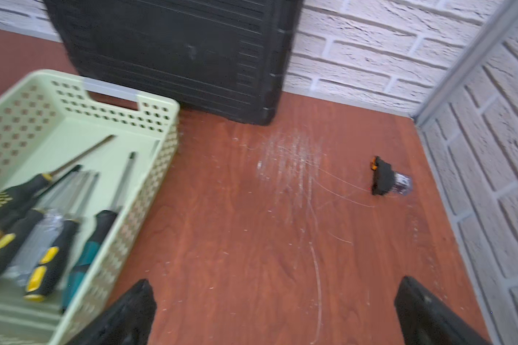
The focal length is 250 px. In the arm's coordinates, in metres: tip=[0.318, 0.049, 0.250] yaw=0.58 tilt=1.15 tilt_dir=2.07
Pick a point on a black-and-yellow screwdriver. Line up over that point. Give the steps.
Black-and-yellow screwdriver: pixel (8, 199)
Where the gripper would land: (243, 342)
Gap right in the picture ≈ -0.306 m
Gap up in the picture ≈ 0.128 m
Picture right, in the arm's axes = (cos(yaw), sin(yaw)) = (cos(0.58), sin(0.58)) = (0.836, 0.548)
Picture up, in the arm's axes = (-sin(yaw), cos(yaw)) = (-0.548, 0.836)
Move = gap right × picture right + gap up × picture up = -0.306 × (0.836, 0.548) + 0.128 × (-0.548, 0.836) = (-0.326, -0.061) m
Target = tip + move = (0.318, 0.049) + (-0.326, -0.061) = (-0.008, -0.012) m
Distance to move = √((-0.326)² + (-0.061)²) = 0.332 m
Already lined up (within 0.02 m)? 0.332 ≥ 0.02, so no
